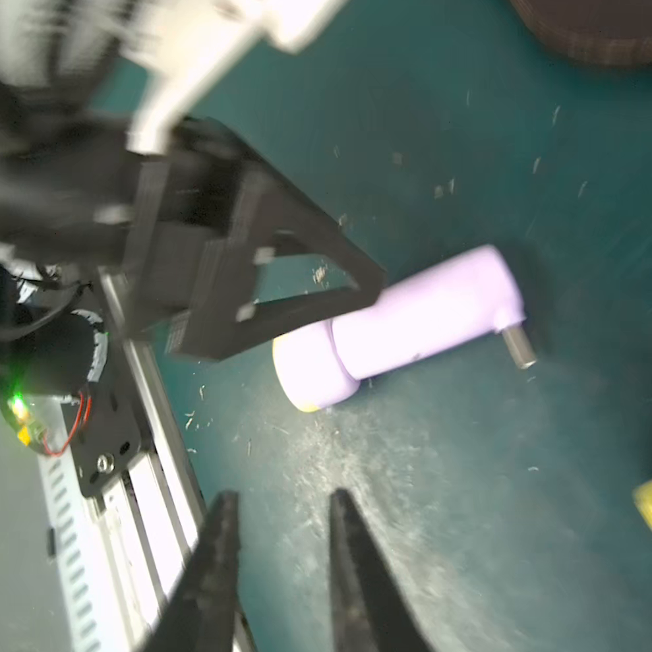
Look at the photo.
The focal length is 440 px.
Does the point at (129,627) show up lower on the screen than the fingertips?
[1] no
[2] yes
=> 2
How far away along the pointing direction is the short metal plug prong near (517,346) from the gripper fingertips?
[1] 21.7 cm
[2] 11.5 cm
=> 2
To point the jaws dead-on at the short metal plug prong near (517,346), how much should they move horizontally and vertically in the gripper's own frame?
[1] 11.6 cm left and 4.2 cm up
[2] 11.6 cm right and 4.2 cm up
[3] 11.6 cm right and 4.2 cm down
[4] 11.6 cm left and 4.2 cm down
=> 3
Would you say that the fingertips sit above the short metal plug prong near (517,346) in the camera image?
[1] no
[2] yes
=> 1
